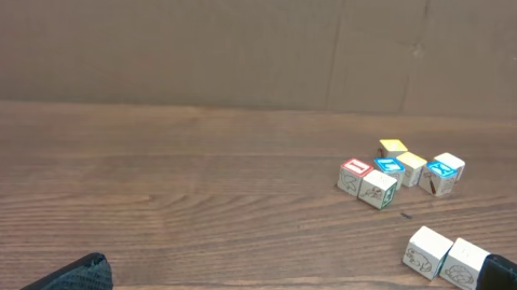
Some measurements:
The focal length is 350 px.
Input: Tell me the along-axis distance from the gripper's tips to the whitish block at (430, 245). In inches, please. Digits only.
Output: 6.9
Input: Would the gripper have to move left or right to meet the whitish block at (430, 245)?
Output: right
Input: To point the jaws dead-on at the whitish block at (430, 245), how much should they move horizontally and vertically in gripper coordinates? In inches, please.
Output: 5.0 to the right / 5.7 down
